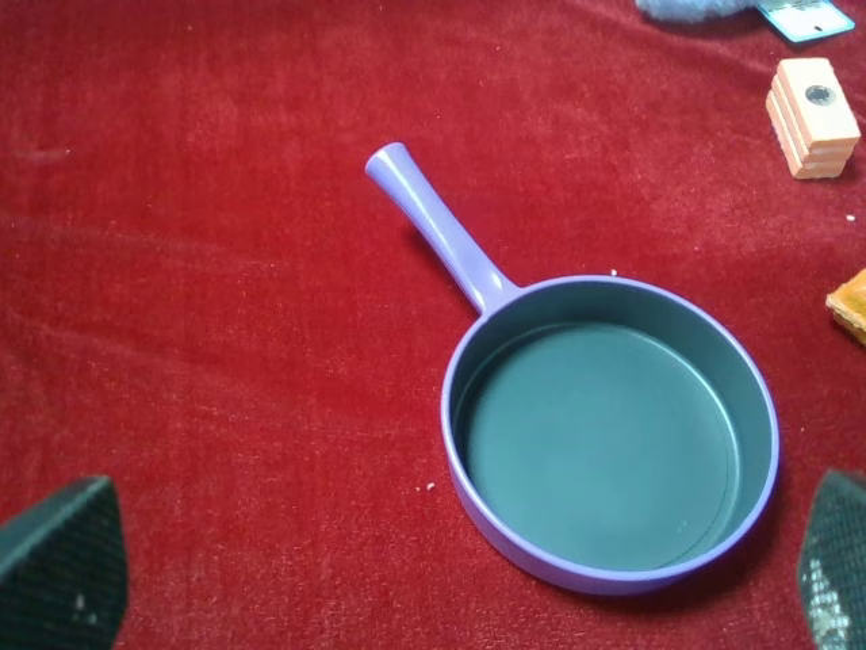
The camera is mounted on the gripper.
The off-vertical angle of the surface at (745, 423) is 7°.
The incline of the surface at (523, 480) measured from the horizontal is 2°.
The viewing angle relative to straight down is 32°.
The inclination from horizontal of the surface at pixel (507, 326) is 83°.
